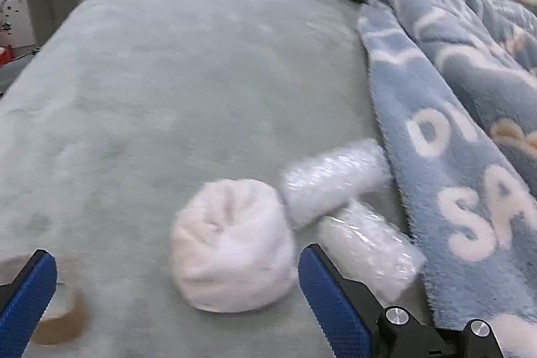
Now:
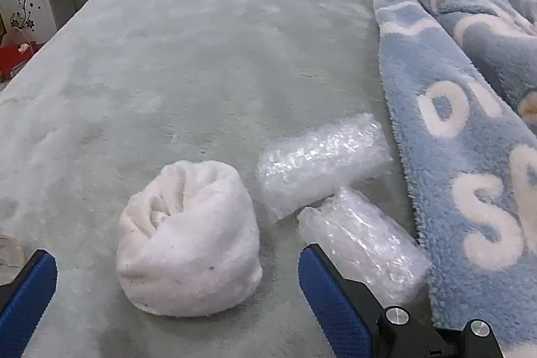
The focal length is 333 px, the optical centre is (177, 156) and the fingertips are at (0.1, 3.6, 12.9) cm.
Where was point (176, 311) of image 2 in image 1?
[235, 307]
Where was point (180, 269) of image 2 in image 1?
[245, 272]
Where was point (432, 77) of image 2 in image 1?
[419, 105]
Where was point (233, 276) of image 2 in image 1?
[279, 275]
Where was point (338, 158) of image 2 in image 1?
[350, 176]
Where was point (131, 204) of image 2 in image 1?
[185, 218]
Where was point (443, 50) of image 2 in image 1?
[428, 80]
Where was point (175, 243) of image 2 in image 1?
[238, 250]
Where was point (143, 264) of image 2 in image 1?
[212, 270]
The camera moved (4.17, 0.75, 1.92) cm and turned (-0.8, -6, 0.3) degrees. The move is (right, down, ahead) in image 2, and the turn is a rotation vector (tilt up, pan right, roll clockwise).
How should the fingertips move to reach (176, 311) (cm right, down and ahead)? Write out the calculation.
Match in image 1: (235, 307)
Lens distortion: noticeable, but triangulation still works here
Corrected for the turn = (235, 307) rotated by (0.8, 6, -0.3) degrees = (272, 305)
Disparity in x = 272 − 176 = 96 px
Pixels from centre = 272 − 177 = 95 px
Depth = (focal length × move right − pixels from centre × move ahead) / disparity = (333 × 4.17 − 95 × 1.92) / 96 = (1388.61 − 182.4) / 96 = 1206.21 / 96 = 12.6 cm
Right of the camera ≈ 0.0 cm
Down from the camera ≈ 6.3 cm
Offset = (right, down, depth) − fingertips = (0.0, 6.3, 12.6) − (0.1, 3.6, 12.9) = (-0.1, 2.7, -0.3) cm
Is that point where the fingertips would close? no
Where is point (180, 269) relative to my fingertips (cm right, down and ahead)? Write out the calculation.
Match in image 1: (245, 272)
Lens distortion: small
Corrected for the turn = (245, 272) rotated by (0.8, 6, -0.3) degrees = (282, 269)
Disparity in x = 282 − 180 = 102 px
Pixels from centre = 282 − 177 = 105 px
Depth = (focal length × move right − pixels from centre × move ahead) / disparity = (333 × 4.17 − 105 × 1.92) / 102 = (1388.61 − 201.6) / 102 = 1187.01 / 102 = 11.6 cm
Right of the camera = (x − centre x) × depth / focal length = (180 − 177) × 11.6 / 333 = 0.1 cm
Down from the camera = (y − centre y) × depth / focal length = (269 − 156) × 11.6 / 333 = 3.9 cm
Offset = (right, down, depth) − fingertips = (0.1, 3.9, 11.6) − (0.1, 3.6, 12.9) = (0.0, 0.3, -1.3) cm
Is that point where the fingertips would close? yes
